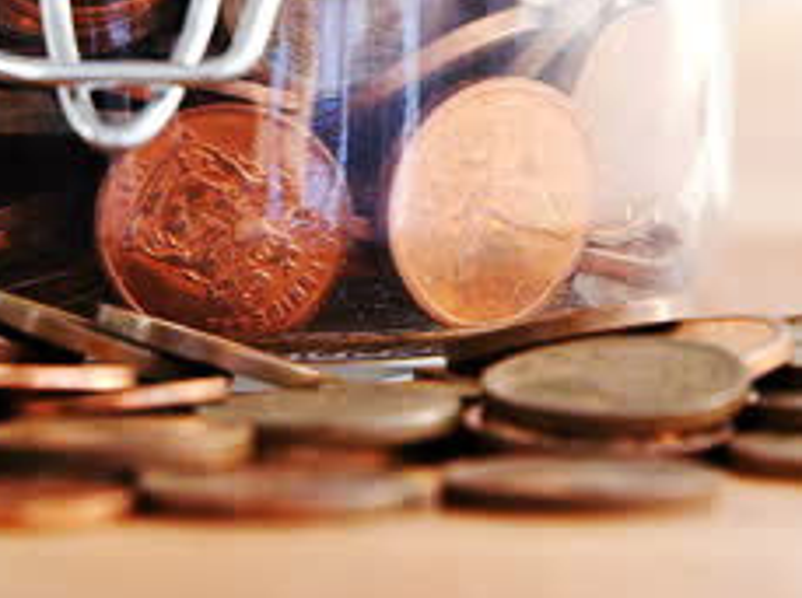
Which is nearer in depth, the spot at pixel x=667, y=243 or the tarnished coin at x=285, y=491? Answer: the tarnished coin at x=285, y=491
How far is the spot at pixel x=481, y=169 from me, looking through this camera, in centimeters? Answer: 33.4 cm
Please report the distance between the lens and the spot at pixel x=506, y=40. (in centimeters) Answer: 33.6 cm
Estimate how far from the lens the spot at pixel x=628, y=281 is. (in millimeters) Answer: 358 mm
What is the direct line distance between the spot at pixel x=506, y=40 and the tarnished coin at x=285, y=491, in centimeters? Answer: 5.6 cm
